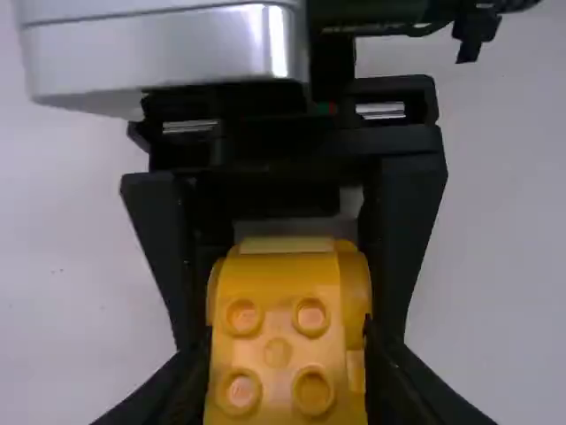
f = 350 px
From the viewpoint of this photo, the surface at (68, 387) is 5.5 inches away.
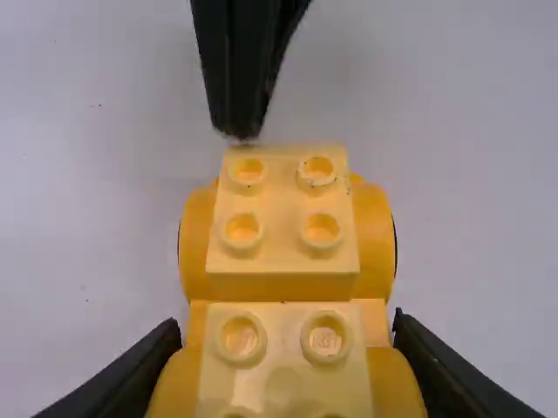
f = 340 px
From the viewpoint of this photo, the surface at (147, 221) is 5.0 inches away.
